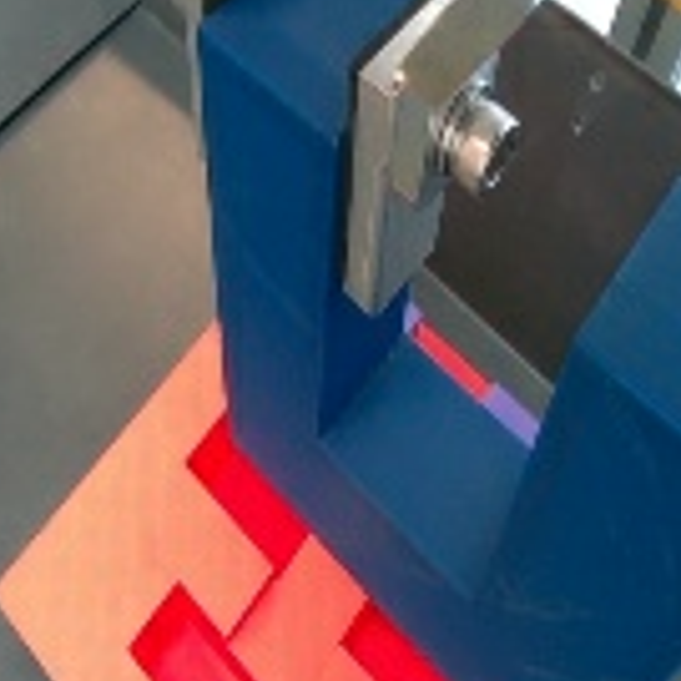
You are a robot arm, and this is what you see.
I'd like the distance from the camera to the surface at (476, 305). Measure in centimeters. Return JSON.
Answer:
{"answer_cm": 52.2}
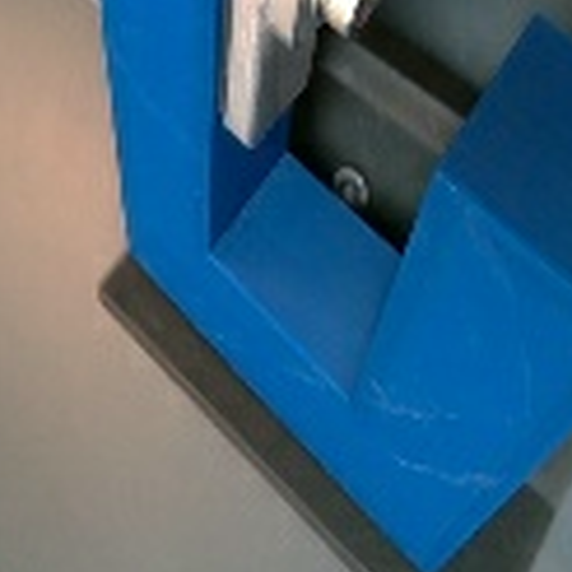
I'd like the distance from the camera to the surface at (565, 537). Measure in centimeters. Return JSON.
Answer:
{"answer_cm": 20.5}
